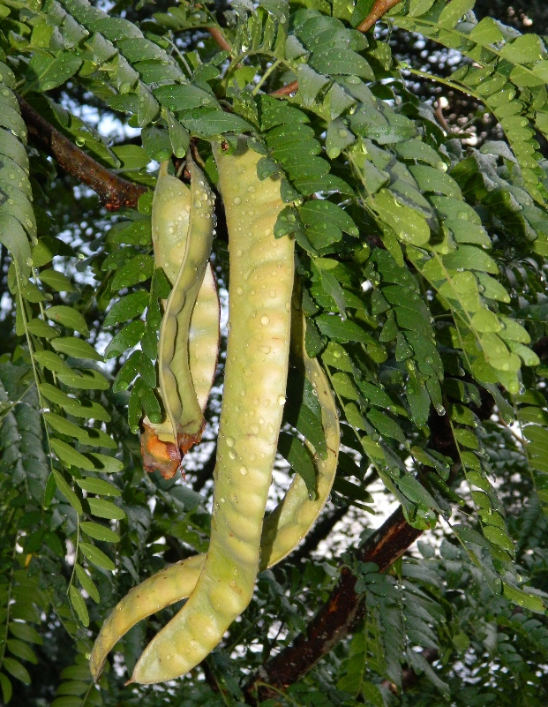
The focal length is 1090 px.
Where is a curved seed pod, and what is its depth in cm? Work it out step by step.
Location: (238, 418)
Edges: (194, 665), (256, 154)
Size in pixels = √((256 - 194)² + (665 - 154)²) = 515 px
Real size ≈ 20.5 cm
Depth = focal length · real size / size in pixels = 1090 · 20.5 / 515 = 43.4 cm
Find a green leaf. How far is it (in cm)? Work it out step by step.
Location: (213, 123)
Edges: (181, 120), (251, 125)
Size in pixels = √((251 - 181)² + (125 - 120)²) = 70 px
Real size ≈ 2.9 cm
Depth = focal length · real size / size in pixels = 1090 · 2.9 / 70 = 45.2 cm
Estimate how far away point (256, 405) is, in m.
0.425
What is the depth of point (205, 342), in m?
0.484
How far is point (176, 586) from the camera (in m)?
0.489
